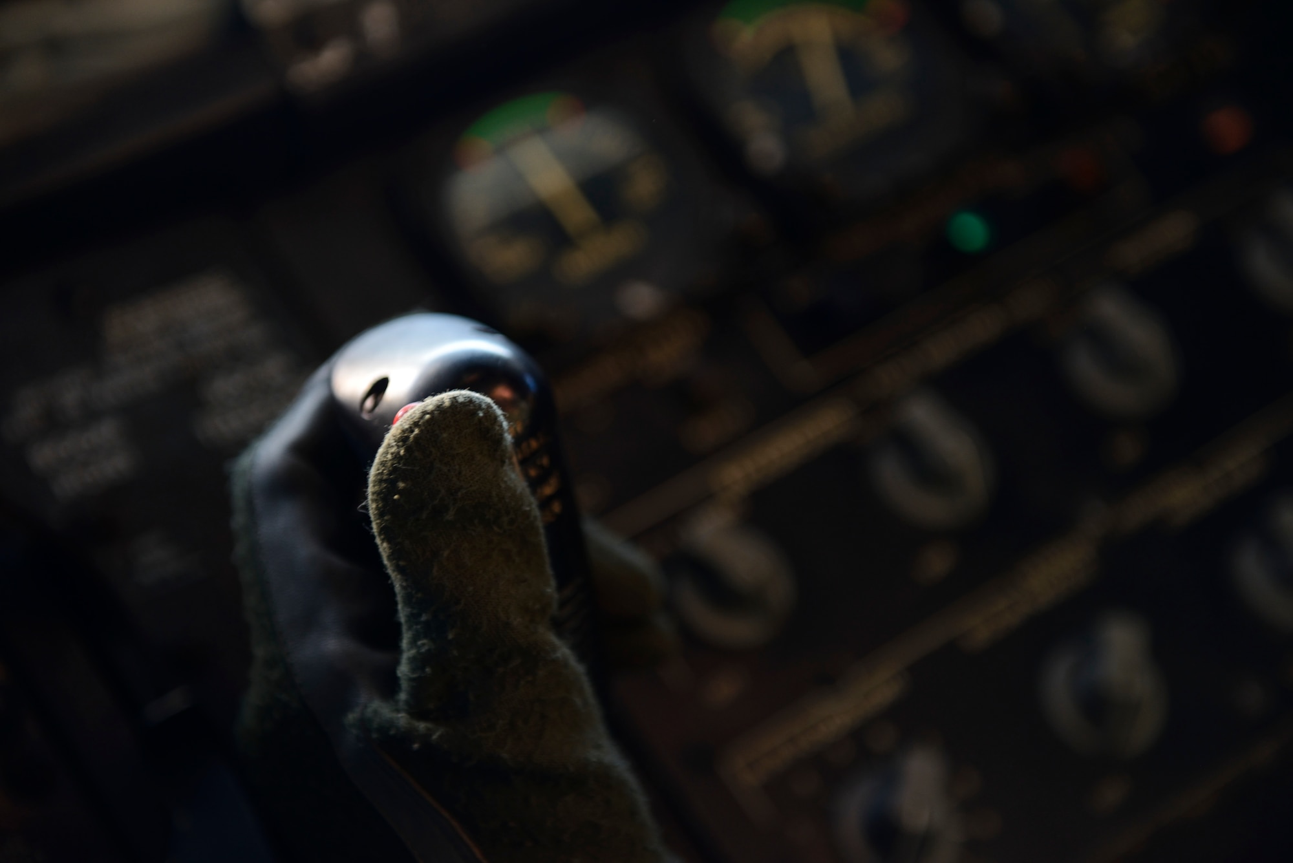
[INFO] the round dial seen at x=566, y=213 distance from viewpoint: 34.5 centimeters.
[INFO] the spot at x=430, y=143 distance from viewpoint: 34.9 centimeters.
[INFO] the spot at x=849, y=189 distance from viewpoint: 35.3 centimeters.
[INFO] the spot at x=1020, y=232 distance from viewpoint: 35.9 centimeters.
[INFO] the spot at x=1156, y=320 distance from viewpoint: 35.4 centimeters.
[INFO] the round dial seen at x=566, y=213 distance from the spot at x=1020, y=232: 9.6 centimeters.
